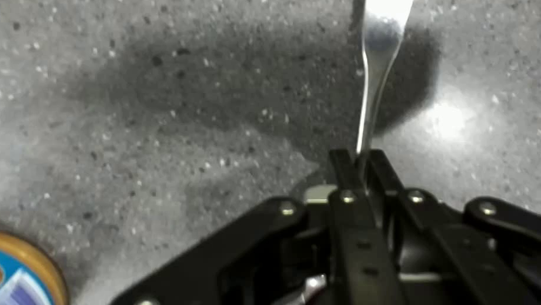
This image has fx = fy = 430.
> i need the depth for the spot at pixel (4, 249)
8.1 inches
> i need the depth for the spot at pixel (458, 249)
3.8 inches
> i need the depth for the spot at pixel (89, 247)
8.6 inches
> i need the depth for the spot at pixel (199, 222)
8.2 inches
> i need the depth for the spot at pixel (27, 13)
6.7 inches
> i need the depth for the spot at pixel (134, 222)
8.3 inches
